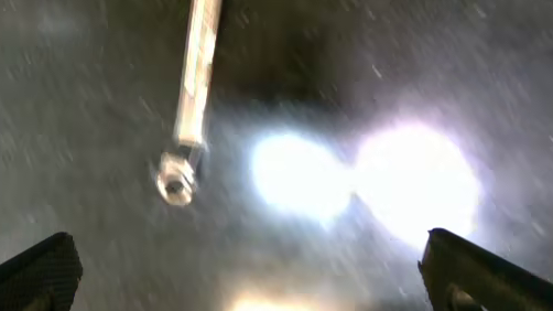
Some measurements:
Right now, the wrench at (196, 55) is 119 mm from the gripper tips.
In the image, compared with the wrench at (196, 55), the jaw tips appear lower.
